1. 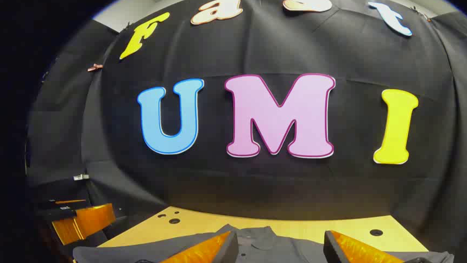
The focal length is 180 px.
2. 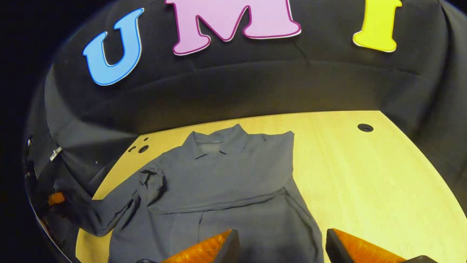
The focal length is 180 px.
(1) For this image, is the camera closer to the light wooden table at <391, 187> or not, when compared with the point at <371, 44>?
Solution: Yes.
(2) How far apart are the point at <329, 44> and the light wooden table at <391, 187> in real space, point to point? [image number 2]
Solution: 44.1 centimeters.
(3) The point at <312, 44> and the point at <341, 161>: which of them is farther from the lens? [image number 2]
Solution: The point at <312, 44>.
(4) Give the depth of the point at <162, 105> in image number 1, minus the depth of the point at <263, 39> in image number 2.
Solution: 29.2 centimeters.
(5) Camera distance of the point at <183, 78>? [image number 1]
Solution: 67.2 centimeters.
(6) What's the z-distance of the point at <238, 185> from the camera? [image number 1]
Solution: 69.4 centimeters.
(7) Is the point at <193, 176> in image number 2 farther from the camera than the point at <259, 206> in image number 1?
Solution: No.
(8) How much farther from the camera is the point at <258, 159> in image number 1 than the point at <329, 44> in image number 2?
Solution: 26.7 centimeters.
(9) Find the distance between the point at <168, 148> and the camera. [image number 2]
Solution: 58.2 centimeters.
